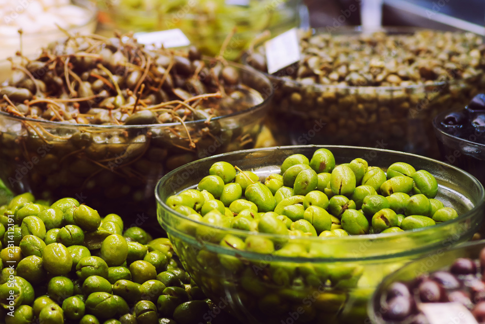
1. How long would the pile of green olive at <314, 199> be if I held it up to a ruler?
around 23.1 centimetres
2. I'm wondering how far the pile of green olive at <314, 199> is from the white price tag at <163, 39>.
around 36.5 centimetres
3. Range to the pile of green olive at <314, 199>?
around 56.2 centimetres
